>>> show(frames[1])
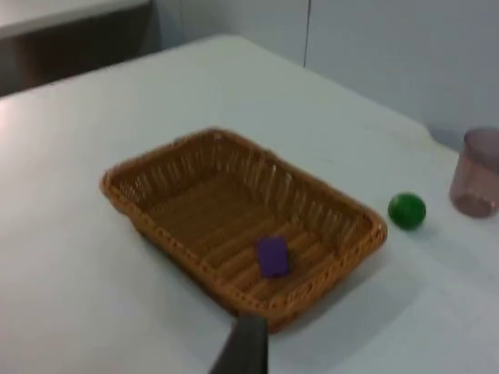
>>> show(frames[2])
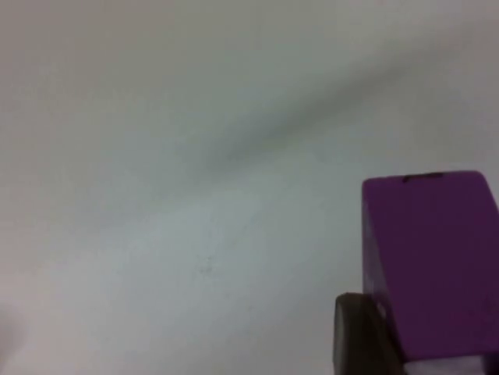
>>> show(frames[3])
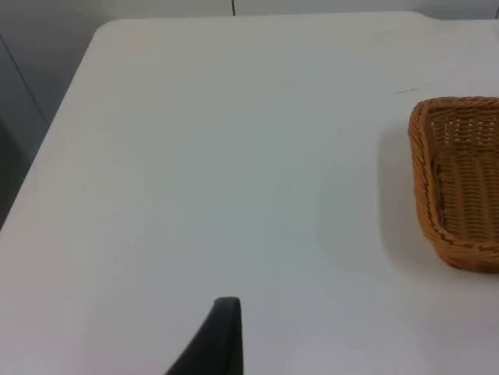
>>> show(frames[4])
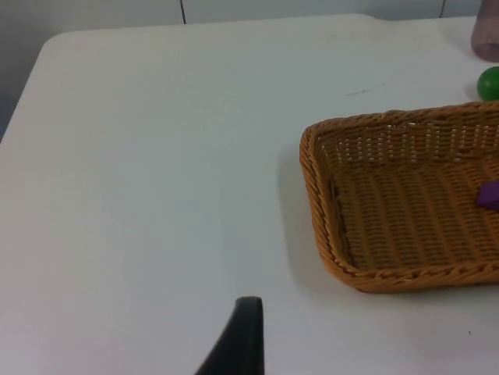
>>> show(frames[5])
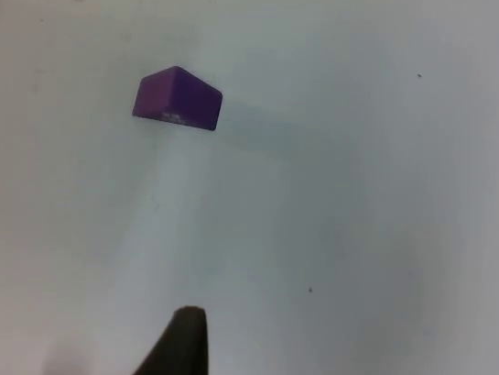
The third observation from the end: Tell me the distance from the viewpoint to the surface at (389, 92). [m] 0.627 m.
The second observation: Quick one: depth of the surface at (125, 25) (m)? 0.200 m.
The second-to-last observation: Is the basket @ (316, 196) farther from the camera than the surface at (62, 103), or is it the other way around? The surface at (62, 103).
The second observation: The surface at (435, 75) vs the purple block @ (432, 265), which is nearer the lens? The purple block @ (432, 265).
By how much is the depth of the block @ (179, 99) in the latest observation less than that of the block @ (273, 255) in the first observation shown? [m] 0.232 m.
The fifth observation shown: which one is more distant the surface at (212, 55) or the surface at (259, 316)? The surface at (212, 55).
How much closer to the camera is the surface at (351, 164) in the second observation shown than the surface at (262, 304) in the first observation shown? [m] 0.266 m.
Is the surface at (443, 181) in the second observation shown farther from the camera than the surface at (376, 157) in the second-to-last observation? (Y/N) N.
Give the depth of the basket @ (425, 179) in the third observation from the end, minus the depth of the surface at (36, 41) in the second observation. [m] 0.255 m.
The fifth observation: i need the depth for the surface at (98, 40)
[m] 0.402 m.
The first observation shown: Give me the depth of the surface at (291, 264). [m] 0.609 m.
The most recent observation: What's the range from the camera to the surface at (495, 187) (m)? 0.375 m.
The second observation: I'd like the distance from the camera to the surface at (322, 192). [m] 0.228 m.
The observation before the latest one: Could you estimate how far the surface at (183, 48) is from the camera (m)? 0.729 m.
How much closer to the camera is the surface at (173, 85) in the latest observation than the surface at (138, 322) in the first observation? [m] 0.193 m.
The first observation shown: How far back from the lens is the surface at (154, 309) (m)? 0.564 m.
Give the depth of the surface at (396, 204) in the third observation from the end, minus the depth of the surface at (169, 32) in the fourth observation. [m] -0.256 m.
